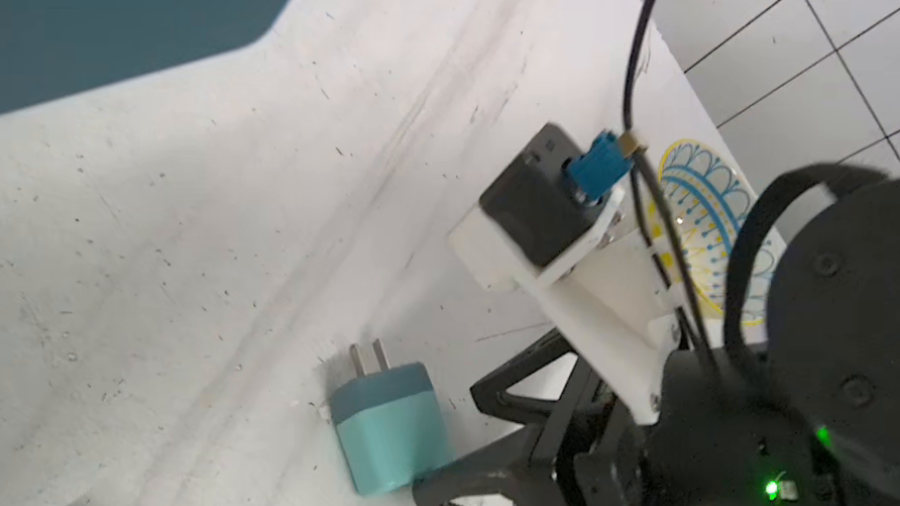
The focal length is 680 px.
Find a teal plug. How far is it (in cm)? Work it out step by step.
Pixel: (389, 425)
Endpoints: (335, 430), (436, 396)
Size in pixels = √((436 − 335)² + (430 − 396)²) = 107 px
Physical size ≈ 4.5 cm
Distance from the camera = focal length × physical size ÷ size in pixels = 680 × 4.5 ÷ 107 = 28.6 cm
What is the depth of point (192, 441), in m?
0.262
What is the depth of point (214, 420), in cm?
26.9
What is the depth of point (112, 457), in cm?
24.4
